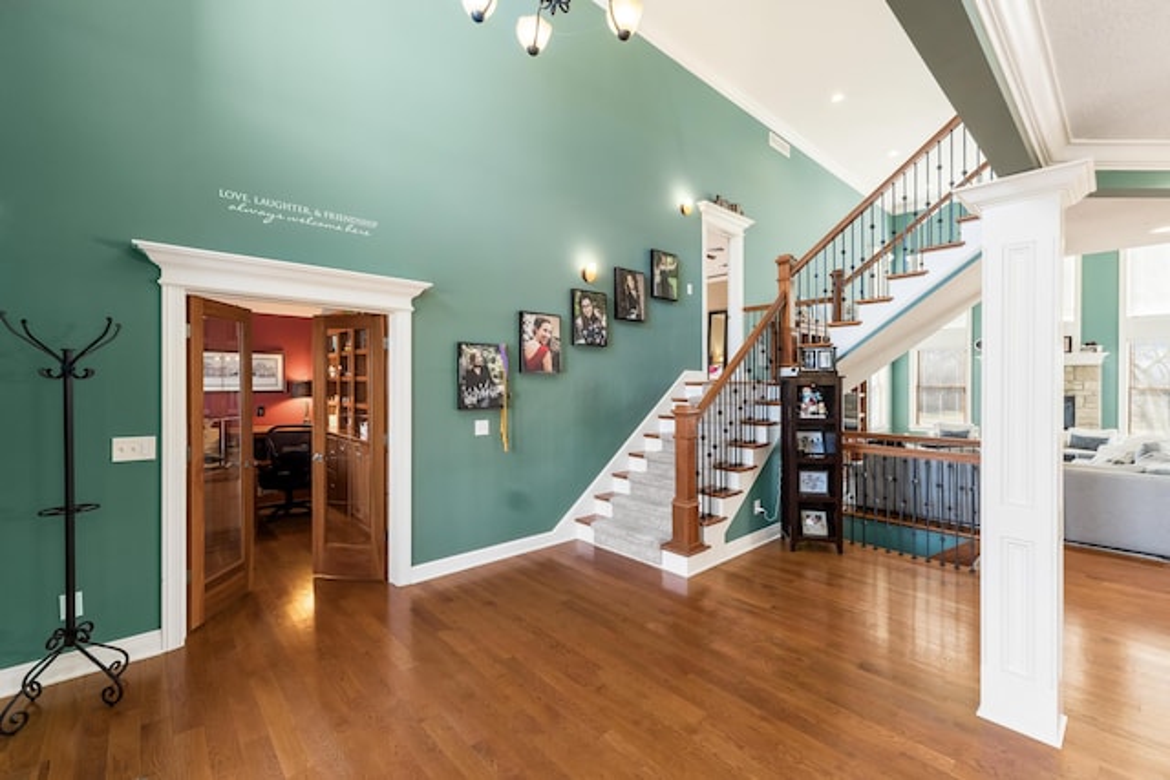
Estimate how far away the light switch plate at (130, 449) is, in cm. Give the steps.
Edge pixels: (110, 450), (157, 448)
True size ~ 26.1 cm
Size in the image = sqrt((157 - 110)**2 + (450 - 448)**2) = 47 px
Focal length ~ 510 px
Distance from the camera = focal length * true size / size in the image = 510 * 26.1 / 47 = 283.2 cm
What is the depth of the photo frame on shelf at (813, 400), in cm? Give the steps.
Edge pixels: (812, 384), (812, 419)
True size ~ 31.8 cm
Size in the image = 419 - 384 = 35 px
Distance from the camera = focal length * true size / size in the image = 510 * 31.8 / 35 = 463.4 cm
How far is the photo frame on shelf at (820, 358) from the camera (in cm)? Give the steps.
Edge pixels: (800, 357), (836, 357)
True size ~ 34.5 cm
Size in the image = 836 - 800 = 36 px
Distance from the camera = focal length * true size / size in the image = 510 * 34.5 / 36 = 488.8 cm
